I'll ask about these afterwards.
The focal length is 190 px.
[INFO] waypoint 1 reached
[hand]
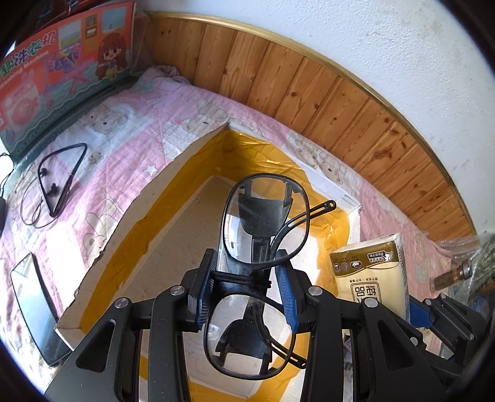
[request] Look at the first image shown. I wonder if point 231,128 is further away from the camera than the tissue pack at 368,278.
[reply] yes
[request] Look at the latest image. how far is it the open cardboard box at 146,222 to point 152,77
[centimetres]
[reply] approximately 48.2 cm
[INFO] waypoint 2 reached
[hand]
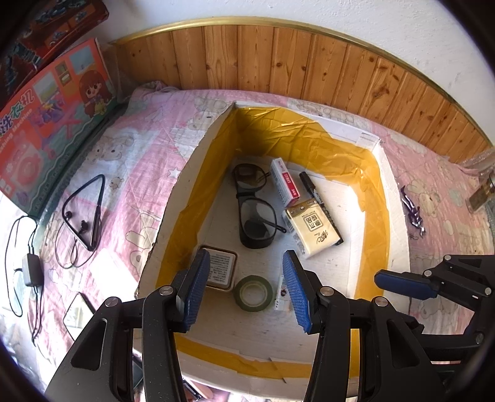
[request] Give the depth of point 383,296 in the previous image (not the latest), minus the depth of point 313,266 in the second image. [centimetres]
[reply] -15.9 cm
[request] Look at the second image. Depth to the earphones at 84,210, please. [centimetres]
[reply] approximately 27.9 cm
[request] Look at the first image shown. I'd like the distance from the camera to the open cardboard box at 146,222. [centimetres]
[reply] approximately 18.6 cm
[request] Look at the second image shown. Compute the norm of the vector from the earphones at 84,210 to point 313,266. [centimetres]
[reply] approximately 42.1 cm
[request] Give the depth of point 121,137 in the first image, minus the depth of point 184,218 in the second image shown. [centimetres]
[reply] 12.7 cm
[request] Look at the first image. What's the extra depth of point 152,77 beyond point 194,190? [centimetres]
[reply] approximately 13.0 cm
